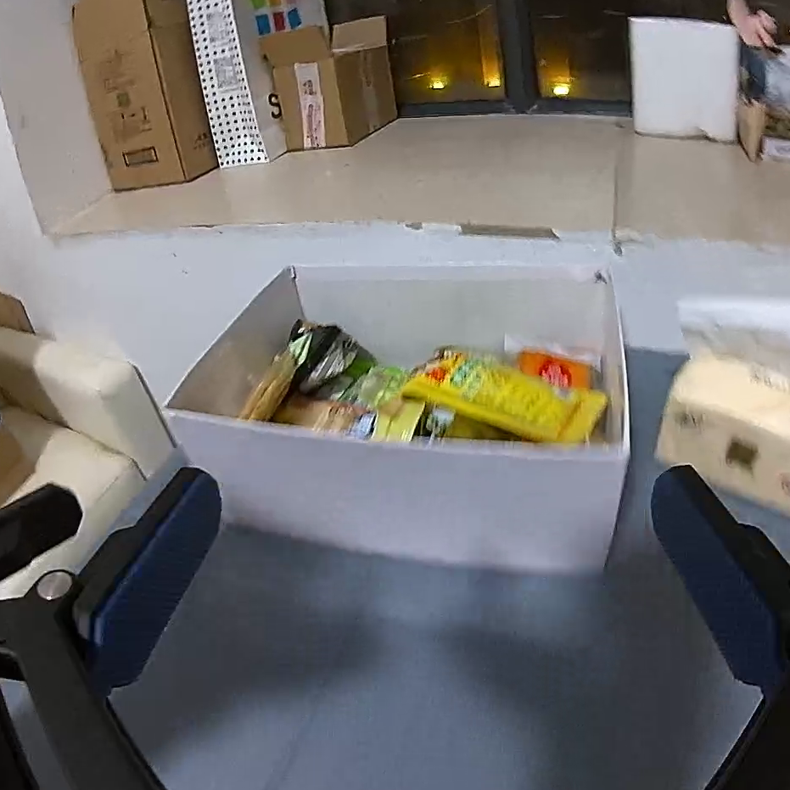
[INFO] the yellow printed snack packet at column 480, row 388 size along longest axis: 5 inches.
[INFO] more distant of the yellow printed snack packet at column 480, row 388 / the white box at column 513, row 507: The yellow printed snack packet.
